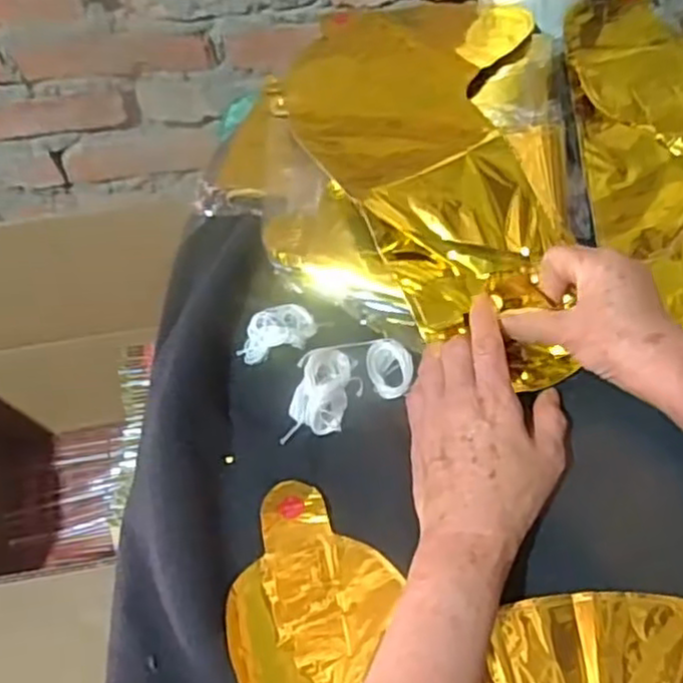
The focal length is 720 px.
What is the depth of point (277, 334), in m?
0.505
